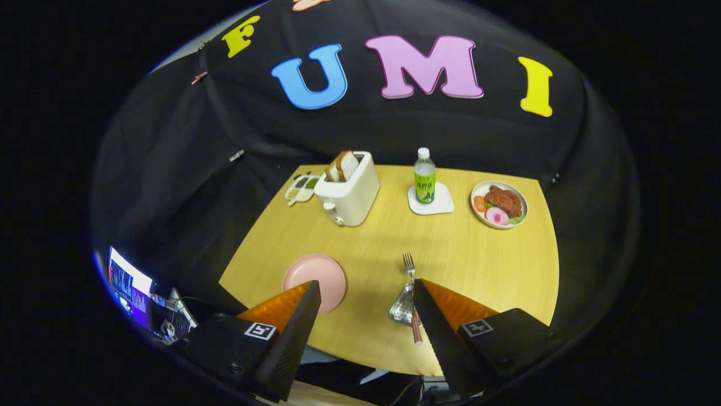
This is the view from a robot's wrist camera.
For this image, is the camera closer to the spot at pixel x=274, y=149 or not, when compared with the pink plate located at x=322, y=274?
no

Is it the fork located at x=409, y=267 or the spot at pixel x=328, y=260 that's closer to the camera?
the fork located at x=409, y=267

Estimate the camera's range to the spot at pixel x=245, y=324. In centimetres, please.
6.2 cm

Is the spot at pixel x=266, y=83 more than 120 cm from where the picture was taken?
no

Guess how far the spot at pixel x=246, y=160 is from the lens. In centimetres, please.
104.8 cm

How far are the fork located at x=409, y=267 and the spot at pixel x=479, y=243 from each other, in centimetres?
21.7 cm

